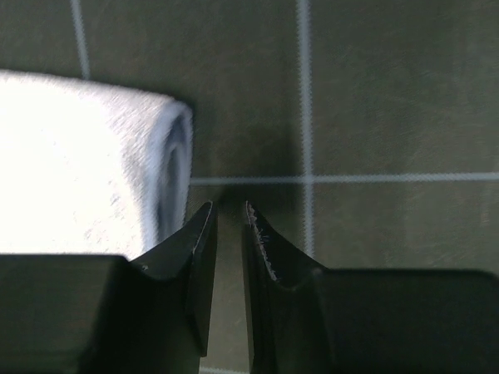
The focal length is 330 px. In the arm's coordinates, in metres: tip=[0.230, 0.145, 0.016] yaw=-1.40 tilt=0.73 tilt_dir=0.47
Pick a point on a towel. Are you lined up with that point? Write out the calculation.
Towel: at (78, 164)
Where the gripper would land, going straight down: (231, 209)
Gap right in the image ≈ -0.062 m
Gap up in the image ≈ 0.023 m
Image right, in the arm's axes = (cos(yaw), sin(yaw)) = (cos(-1.40), sin(-1.40)) = (0.170, -0.985)
Image up, in the arm's axes = (-sin(yaw), cos(yaw)) = (0.985, 0.170)
Move = gap right × image right + gap up × image up = -0.062 × (0.170, -0.985) + 0.023 × (0.985, 0.170) = (0.012, 0.065) m
Goal = tip + move = (0.230, 0.145) + (0.012, 0.065) = (0.242, 0.210) m
Length of the move = √(0.012² + 0.065²) = 0.066 m
Lined up (within 0.02 m)? 0.066 ≥ 0.02, so no
